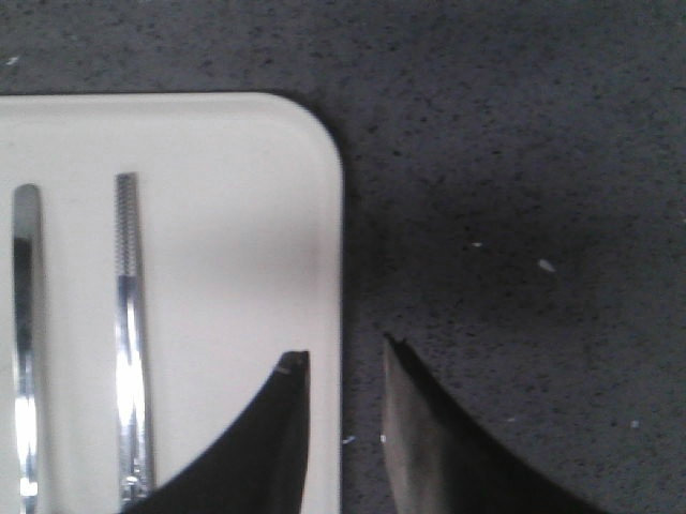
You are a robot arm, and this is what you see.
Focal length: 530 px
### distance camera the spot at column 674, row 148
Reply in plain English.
The depth is 22.3 cm.

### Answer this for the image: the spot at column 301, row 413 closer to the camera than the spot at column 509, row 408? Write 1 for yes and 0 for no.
1

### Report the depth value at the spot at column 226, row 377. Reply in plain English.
The spot at column 226, row 377 sits about 21.8 cm away.

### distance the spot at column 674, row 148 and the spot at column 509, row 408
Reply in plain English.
Just about 12.9 cm.

